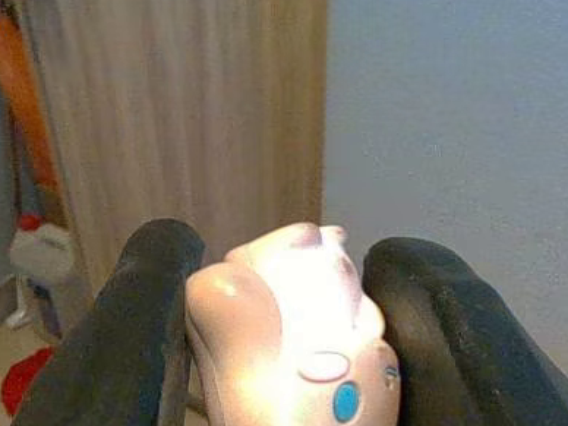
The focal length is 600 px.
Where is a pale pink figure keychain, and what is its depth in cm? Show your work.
Position in the image: (290, 366)
Endpoints: (208, 418), (396, 358)
Size in pixels = √((396 - 208)² + (418 - 358)²) = 197 px
True size ≈ 2.6 cm
Depth = focal length × true size / size in pixels = 600 × 2.6 / 197 = 7.9 cm
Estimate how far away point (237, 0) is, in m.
0.570
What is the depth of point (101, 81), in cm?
74.0
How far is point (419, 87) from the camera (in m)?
0.333
